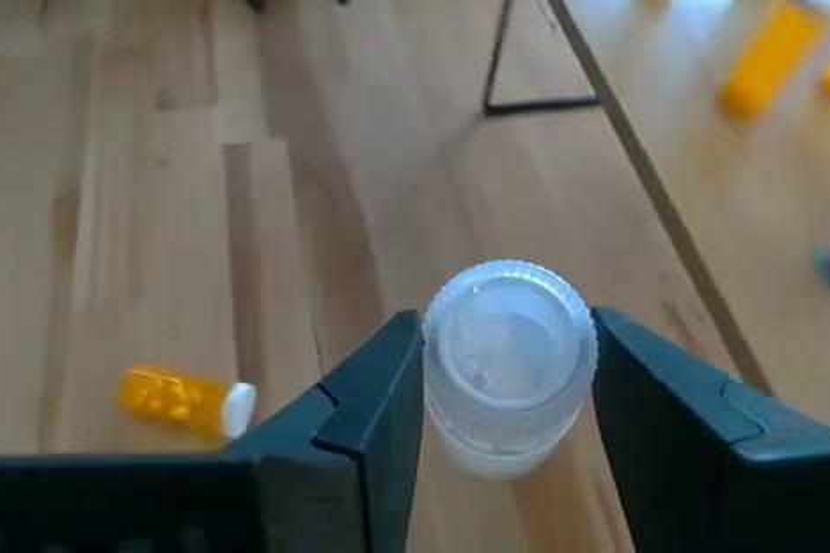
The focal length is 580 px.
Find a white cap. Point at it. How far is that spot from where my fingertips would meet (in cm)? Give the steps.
Where the fingertips would meet: pixel (511, 331), depth: about 10.9 cm
White cap: pixel (238, 408), depth: about 28.7 cm
Ahead = object depth - fingertip depth = 28.7 - 10.9 = 17.8 cm
Right of the fingertips: about -12.0 cm
Down from the fingertips: about 6.9 cm
Total distance = sqrt(ahead^2 + right^2 + down^2) = sqrt(17.8^2 + (-12.0)^2 + 6.9^2) = 22.5 cm
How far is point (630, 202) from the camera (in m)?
0.42
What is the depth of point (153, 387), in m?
0.29
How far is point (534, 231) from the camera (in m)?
0.40
